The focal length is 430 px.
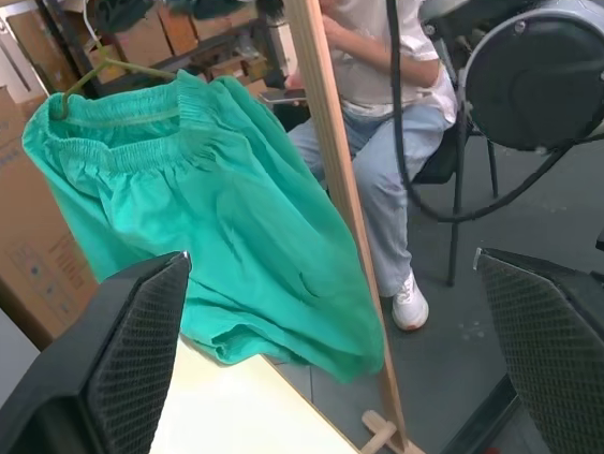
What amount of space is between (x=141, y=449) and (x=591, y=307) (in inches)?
3.19

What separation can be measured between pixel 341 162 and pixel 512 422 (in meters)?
0.777

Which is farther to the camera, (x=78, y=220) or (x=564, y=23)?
(x=78, y=220)

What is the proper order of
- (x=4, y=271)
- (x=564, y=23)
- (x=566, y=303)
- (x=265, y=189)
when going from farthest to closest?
(x=4, y=271) → (x=265, y=189) → (x=564, y=23) → (x=566, y=303)

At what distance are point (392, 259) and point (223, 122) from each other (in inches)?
37.96

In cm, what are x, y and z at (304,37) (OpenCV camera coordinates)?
(0.3, -22.9, 50.8)

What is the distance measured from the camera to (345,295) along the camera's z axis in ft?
1.183

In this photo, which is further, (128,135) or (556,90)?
(128,135)

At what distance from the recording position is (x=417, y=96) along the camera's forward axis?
115.1 centimetres

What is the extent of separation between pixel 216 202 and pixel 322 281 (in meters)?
0.108

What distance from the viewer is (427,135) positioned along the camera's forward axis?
1170 millimetres

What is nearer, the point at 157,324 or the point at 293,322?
the point at 157,324

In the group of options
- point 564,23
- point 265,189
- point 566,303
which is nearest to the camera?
point 566,303

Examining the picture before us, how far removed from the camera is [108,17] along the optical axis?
0.261 metres

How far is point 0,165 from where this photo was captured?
3.353 ft

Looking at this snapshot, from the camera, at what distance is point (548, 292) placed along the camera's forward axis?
7.7 cm

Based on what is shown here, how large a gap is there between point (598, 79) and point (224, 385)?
31.0cm

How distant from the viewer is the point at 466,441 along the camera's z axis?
0.876m

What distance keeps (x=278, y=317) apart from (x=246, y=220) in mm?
82

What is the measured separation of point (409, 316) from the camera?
128.1cm

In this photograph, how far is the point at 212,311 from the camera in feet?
1.093

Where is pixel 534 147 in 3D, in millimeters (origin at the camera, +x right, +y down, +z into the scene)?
(129, -44, 233)

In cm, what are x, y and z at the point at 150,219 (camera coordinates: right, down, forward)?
(-12.0, -0.6, 33.5)
